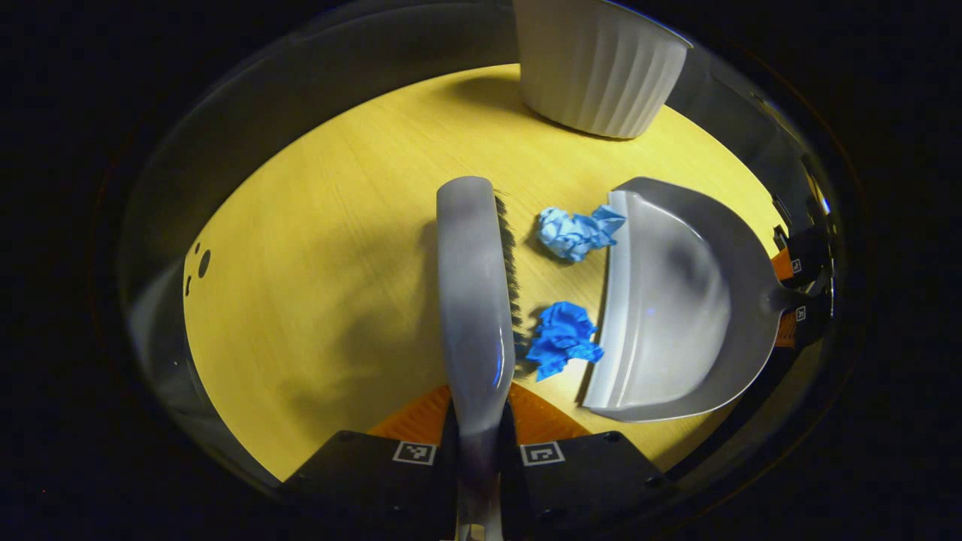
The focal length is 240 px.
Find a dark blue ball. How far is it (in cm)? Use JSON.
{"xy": [560, 349], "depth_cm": 12.4}
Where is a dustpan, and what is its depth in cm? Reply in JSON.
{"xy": [669, 308], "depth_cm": 14.3}
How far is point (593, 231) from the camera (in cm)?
13.6
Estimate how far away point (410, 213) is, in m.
0.19
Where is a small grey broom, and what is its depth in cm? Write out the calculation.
Pixel: (472, 285)
Opposite edges: (444, 360), (515, 355)
Size in pixels = sqrt((515 - 444)^2 + (360 - 355)^2) = 71 px
Physical size: about 3.3 cm
Distance from the camera = focal length * physical size / size in pixels = 240 * 3.3 / 71 = 11.2 cm
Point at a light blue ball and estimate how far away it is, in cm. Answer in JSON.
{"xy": [575, 231], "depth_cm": 14.0}
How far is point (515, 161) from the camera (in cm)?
20.4
